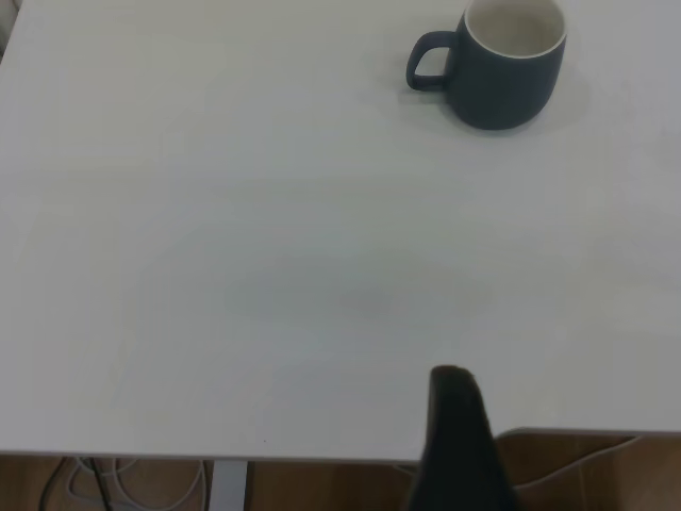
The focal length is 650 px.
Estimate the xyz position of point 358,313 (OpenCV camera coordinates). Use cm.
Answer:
(0.8, 3.9, 50.0)

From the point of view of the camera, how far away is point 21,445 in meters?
0.455

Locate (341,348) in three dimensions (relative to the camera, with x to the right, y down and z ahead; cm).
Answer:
(-0.5, 6.4, 48.8)

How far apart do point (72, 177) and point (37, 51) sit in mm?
148

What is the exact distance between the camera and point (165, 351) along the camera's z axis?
0.485 metres

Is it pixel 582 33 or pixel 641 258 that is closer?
pixel 641 258

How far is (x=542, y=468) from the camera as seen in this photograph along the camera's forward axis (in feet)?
4.179

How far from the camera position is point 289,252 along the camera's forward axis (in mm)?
522

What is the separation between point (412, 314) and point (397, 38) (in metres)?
0.280

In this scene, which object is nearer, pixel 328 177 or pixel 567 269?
pixel 567 269

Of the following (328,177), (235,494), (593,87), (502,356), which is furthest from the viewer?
(235,494)

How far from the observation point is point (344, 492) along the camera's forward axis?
3.976 feet

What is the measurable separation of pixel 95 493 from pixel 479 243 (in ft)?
3.303

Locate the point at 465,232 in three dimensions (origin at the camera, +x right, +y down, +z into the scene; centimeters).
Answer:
(9.6, -2.5, 53.2)

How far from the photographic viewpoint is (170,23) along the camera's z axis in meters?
0.625

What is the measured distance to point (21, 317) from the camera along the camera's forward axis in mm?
496

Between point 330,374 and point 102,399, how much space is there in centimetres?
16.3

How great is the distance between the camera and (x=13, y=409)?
18.35 inches

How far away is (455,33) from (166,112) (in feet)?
0.847

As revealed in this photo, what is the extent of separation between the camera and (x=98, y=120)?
576mm

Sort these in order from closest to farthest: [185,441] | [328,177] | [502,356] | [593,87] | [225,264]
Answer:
[185,441]
[502,356]
[225,264]
[328,177]
[593,87]

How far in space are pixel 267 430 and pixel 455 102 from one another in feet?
1.047

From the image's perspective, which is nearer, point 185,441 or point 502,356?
point 185,441
